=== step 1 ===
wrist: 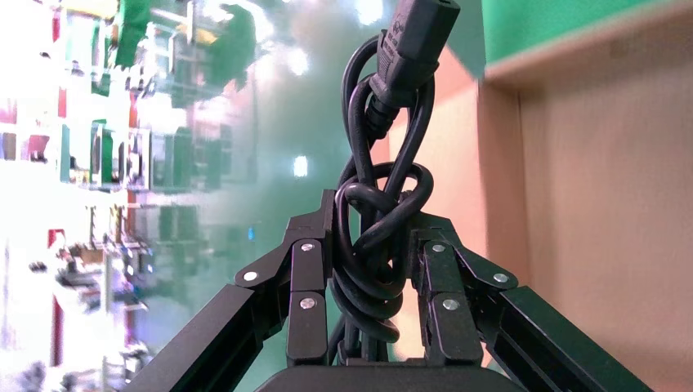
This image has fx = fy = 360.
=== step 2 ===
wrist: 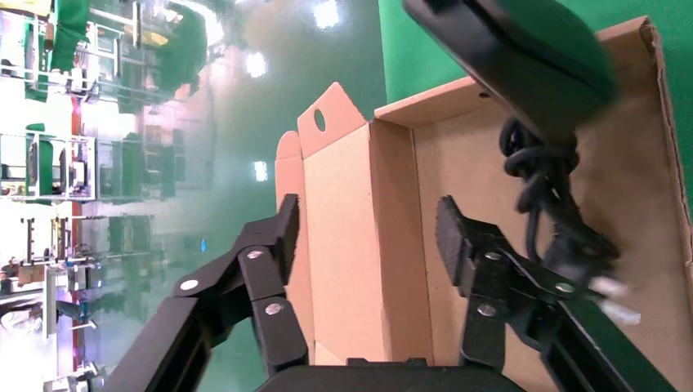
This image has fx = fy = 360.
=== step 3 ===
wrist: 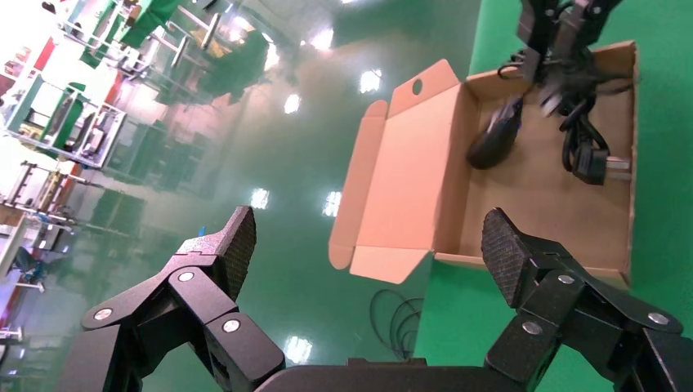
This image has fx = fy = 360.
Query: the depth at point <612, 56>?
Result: About 36.3cm.
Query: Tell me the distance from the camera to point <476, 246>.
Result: About 43.4cm.
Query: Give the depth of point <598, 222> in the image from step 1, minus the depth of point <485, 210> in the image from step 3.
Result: -17.3cm.
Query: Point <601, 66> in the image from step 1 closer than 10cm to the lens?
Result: No.
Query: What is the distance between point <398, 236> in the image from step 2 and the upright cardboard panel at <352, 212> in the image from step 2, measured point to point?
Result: About 5.8cm.
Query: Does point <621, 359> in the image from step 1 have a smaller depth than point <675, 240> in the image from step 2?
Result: No.
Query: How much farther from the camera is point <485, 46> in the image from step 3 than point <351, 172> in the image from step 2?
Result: 17.8cm.
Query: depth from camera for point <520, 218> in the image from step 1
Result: About 31.1cm.
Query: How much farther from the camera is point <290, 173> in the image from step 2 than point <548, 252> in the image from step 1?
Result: 17.6cm.
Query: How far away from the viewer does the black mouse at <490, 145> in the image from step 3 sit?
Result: About 43.5cm.
